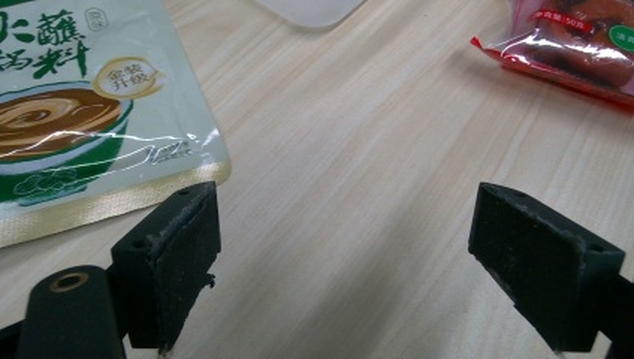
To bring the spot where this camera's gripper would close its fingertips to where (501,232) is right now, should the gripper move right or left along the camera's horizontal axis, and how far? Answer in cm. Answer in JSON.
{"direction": "right", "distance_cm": 3.8}

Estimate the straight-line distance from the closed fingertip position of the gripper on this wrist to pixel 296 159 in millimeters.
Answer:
42

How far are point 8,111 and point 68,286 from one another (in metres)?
0.114

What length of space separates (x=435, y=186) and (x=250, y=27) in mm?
132

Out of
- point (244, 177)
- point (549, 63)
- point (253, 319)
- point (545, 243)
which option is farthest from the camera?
point (549, 63)

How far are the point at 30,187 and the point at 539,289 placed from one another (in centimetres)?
16.4

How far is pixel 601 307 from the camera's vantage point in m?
0.064

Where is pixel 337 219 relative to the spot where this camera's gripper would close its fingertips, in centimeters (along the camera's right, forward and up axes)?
(-0.1, 2.3, -0.9)

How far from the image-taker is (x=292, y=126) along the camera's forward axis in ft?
0.508

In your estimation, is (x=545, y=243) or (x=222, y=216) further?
(x=222, y=216)

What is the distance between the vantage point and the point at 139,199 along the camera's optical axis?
134mm

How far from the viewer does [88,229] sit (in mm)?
127

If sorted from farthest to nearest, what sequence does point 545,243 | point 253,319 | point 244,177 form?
point 244,177, point 253,319, point 545,243

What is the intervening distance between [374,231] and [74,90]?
0.143 m

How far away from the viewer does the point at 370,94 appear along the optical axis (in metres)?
0.166

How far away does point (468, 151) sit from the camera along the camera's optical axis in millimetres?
154

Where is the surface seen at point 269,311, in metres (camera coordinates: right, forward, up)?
(-0.017, 0.119, -0.048)

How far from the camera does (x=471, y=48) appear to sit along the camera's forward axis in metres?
0.185

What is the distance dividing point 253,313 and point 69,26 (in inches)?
6.67

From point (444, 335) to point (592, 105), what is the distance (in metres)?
0.149

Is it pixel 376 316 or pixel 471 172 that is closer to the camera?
pixel 376 316

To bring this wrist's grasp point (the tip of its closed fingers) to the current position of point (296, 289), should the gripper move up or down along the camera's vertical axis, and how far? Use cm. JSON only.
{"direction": "down", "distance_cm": 3.4}

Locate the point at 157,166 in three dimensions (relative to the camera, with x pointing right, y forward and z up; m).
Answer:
(-0.067, 0.135, 0.005)

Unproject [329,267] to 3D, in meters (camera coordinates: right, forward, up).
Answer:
(0.005, 0.127, -0.034)

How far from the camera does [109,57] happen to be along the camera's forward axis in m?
0.155

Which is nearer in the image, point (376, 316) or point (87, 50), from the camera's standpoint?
point (376, 316)

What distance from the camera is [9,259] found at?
0.397ft
